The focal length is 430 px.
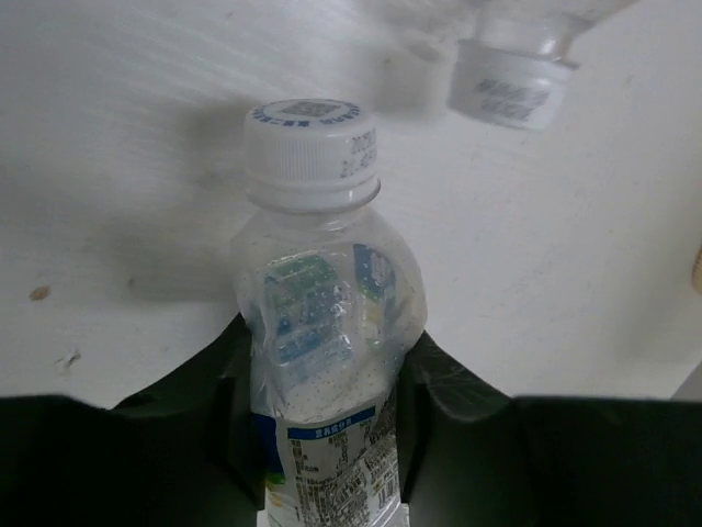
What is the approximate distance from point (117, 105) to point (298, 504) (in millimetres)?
112

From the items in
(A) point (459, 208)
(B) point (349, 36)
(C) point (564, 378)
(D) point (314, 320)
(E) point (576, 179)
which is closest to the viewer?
(D) point (314, 320)

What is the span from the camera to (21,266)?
0.117 m

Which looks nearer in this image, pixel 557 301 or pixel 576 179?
pixel 576 179

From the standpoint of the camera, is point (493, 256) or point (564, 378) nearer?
point (493, 256)

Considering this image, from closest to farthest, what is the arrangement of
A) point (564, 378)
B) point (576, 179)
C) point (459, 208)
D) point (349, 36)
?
1. point (349, 36)
2. point (459, 208)
3. point (576, 179)
4. point (564, 378)

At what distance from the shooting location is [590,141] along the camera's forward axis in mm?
195

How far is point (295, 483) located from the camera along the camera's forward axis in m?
0.107

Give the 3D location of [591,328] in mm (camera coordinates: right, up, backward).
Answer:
(163, -40, -292)

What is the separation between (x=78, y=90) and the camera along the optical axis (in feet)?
0.339

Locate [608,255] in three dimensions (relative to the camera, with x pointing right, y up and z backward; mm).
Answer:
(151, 9, -253)

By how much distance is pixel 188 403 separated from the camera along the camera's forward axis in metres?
0.077

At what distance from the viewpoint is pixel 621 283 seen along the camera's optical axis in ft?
0.916

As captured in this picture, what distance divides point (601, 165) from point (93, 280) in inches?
8.69

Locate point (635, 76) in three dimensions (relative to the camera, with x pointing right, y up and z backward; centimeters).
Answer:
(12.3, 8.5, -18.6)

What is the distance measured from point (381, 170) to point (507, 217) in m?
0.075

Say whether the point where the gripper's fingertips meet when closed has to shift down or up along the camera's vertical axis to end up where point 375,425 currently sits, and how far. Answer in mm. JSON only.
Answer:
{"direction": "down", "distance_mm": 24}

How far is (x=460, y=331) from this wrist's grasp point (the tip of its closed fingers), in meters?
0.097

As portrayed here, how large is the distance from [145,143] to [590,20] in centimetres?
16.4

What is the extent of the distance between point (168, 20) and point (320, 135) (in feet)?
0.167

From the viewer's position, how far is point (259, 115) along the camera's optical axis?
0.100 m

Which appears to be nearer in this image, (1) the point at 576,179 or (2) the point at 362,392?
(2) the point at 362,392

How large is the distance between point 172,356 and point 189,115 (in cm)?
8.5

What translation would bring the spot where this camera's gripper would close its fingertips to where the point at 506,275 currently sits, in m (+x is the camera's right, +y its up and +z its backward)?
(0.083, 0.014, -0.068)

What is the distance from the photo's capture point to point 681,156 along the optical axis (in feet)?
0.771

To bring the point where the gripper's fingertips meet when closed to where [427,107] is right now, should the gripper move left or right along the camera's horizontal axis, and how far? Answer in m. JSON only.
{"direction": "right", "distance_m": 0.031}

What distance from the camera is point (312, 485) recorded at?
0.352 ft
